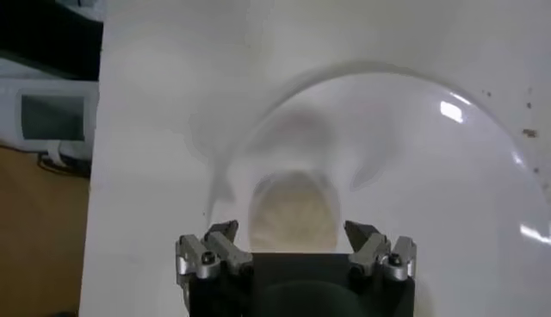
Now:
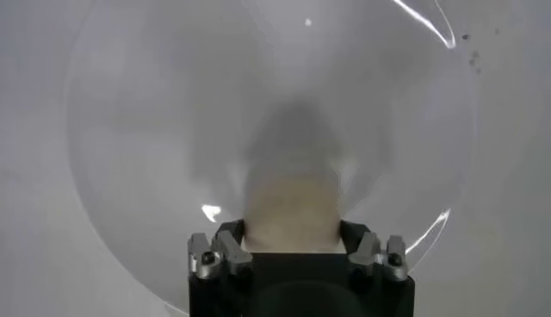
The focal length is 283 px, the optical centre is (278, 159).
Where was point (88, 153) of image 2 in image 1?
hidden
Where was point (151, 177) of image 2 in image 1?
hidden
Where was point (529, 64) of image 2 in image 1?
out of view
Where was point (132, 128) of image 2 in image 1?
[253, 235]
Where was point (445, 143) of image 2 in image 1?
[524, 265]
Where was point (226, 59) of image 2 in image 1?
[336, 181]
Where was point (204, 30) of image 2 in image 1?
[320, 157]
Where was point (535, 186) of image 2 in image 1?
out of view
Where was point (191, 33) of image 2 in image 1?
[309, 158]
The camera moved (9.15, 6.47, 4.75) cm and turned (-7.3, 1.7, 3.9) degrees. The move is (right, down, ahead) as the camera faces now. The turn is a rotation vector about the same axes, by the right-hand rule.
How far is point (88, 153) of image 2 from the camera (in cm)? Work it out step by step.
Match in image 1: hidden, so can't triangulate
Estimated depth ≈ 22.4 cm
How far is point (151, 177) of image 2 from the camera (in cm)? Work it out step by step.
Match in image 1: hidden, so can't triangulate
Estimated depth ≈ 23.4 cm
